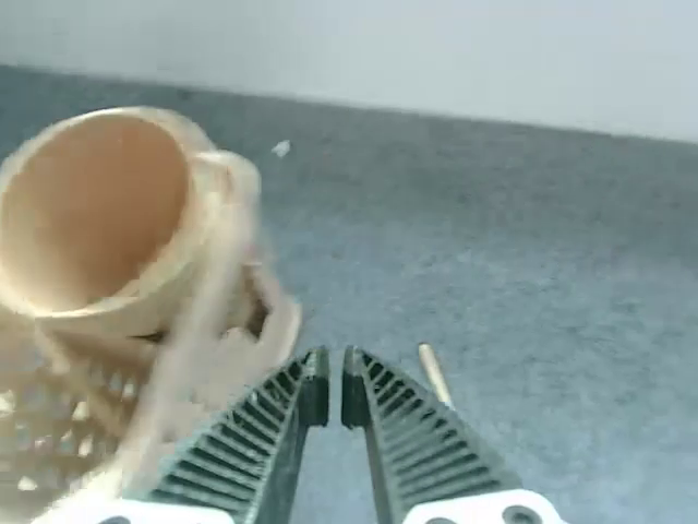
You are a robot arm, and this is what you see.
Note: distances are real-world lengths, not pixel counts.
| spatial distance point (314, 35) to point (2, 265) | 27.0 cm |
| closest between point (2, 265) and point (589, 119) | Point (2, 265) |
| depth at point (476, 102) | 39.0 cm |
